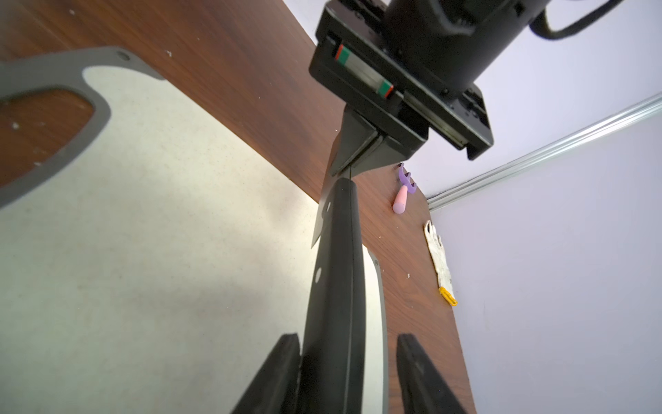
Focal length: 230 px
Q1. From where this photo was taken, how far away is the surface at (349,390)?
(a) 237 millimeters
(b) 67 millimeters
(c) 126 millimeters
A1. b

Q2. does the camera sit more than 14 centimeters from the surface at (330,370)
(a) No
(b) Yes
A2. a

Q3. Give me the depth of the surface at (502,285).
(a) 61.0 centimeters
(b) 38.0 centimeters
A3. a

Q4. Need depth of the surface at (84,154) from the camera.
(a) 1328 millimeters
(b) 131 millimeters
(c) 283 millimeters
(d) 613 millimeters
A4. b

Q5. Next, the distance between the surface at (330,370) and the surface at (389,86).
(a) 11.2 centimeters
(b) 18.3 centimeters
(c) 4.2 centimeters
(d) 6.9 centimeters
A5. a

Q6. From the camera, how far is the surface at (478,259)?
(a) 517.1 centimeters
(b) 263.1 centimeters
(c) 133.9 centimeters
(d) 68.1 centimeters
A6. d

